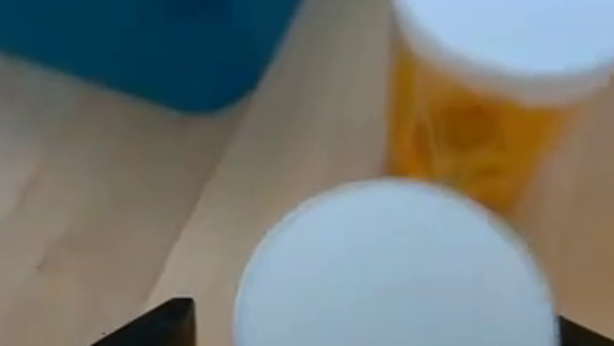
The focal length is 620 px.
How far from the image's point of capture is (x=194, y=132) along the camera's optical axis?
0.600 ft

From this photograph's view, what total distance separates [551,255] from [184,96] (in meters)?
0.11

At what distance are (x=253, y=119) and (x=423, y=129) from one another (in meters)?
0.07

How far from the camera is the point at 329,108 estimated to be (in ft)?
0.61

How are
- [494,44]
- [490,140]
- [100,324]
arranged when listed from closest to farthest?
1. [494,44]
2. [490,140]
3. [100,324]

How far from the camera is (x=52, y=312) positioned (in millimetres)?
157

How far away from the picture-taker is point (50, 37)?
169mm

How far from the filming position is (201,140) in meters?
0.18

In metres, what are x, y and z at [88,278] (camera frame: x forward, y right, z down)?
(0.161, -0.058, 0.028)

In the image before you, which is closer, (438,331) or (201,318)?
(438,331)

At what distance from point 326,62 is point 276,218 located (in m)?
0.06

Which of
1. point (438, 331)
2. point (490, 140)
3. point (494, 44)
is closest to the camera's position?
point (438, 331)

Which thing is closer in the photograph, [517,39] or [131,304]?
[517,39]

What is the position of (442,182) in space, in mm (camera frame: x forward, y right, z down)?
(150, 33, 3)

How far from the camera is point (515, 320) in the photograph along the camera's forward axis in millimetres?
85

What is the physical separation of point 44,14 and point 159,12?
39 millimetres

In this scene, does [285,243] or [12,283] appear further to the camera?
[12,283]

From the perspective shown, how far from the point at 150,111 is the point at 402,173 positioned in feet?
0.26

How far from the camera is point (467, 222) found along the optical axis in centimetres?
9.2

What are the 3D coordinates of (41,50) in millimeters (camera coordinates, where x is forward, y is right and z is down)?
(180, -77, -35)

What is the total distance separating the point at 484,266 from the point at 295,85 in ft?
0.37

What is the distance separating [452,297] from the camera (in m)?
0.09

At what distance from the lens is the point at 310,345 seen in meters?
0.08
